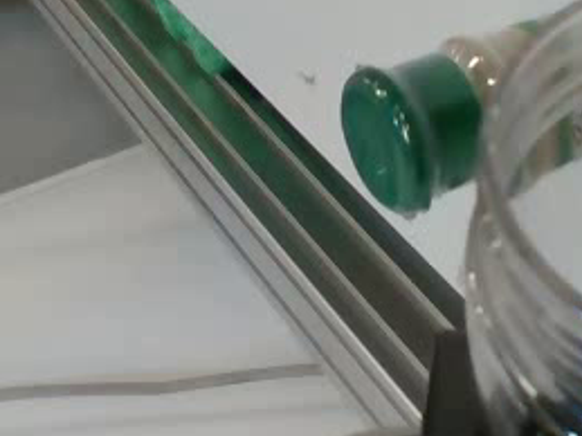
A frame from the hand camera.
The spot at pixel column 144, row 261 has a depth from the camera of 92.8cm.
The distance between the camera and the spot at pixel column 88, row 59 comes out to 106.7cm.
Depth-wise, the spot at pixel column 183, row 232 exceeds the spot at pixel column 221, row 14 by 23.8cm.
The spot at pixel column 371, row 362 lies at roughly 72.9cm from the camera.
